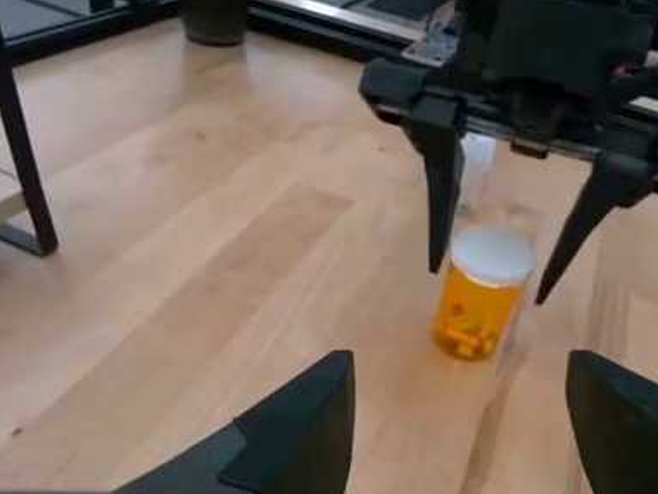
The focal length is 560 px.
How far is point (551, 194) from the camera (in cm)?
49.0
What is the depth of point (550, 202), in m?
0.478
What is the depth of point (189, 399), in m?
0.269
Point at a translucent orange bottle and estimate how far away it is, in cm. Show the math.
Position in the image: (489, 251)
Endpoints: (469, 360), (498, 228)
Span in the image = sqrt((498 - 469)**2 + (360 - 228)**2) = 135 px
Actual span ~ 7.6 cm
Depth = focal length * actual span / span in the image = 560 * 7.6 / 135 = 31.5 cm
